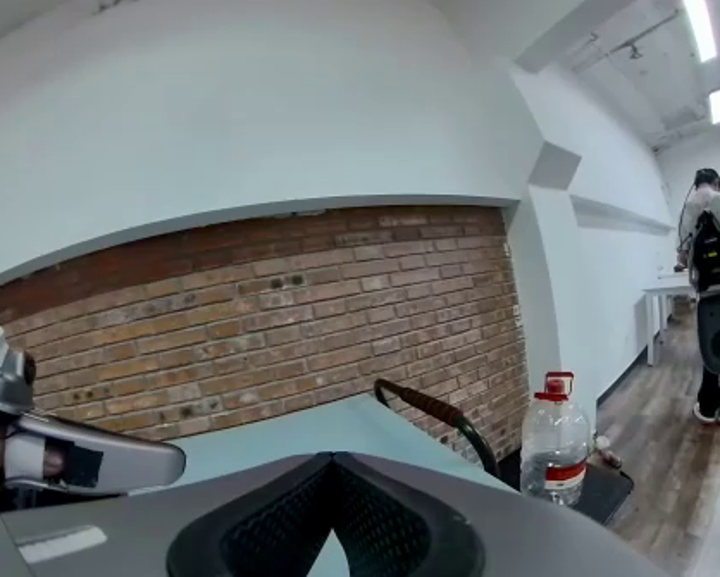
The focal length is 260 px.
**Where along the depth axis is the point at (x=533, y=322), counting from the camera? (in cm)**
around 115.3 centimeters

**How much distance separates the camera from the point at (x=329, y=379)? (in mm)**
around 829 millimeters

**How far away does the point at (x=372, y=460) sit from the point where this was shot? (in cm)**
around 9.2 centimeters

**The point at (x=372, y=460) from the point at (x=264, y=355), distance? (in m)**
around 0.757 meters

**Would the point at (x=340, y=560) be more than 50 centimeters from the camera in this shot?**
no

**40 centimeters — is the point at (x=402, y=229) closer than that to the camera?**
no

